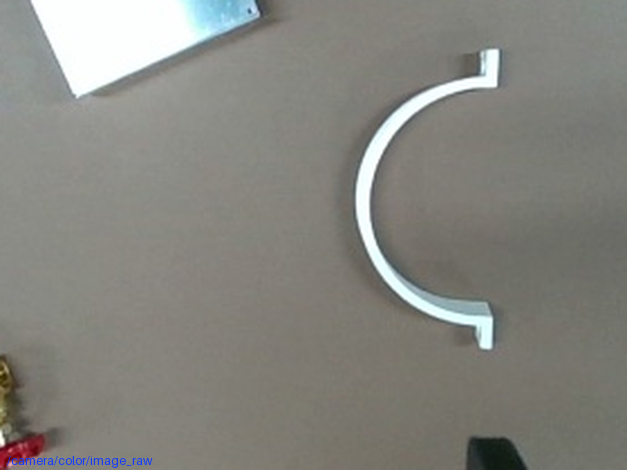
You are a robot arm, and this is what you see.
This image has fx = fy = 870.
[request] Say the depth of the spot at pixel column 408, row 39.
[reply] 57.9 cm.
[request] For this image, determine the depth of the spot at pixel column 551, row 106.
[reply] 59.0 cm.
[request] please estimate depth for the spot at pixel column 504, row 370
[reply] 62.6 cm.
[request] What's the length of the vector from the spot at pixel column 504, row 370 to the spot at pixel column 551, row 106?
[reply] 18.7 cm.
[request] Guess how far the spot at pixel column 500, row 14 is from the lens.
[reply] 57.7 cm.
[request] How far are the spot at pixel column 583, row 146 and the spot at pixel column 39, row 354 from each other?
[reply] 40.5 cm.
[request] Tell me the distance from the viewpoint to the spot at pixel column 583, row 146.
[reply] 59.6 cm.
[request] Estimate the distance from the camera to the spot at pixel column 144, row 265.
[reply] 60.5 cm.
